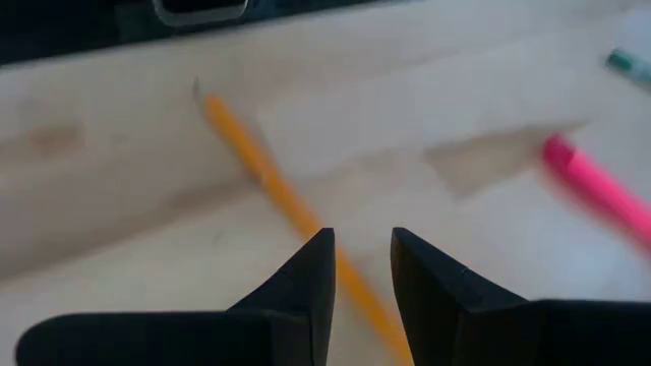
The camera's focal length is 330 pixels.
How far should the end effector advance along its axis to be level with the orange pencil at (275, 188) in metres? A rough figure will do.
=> Around 0.03 meters
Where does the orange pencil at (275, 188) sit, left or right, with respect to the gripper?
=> Left
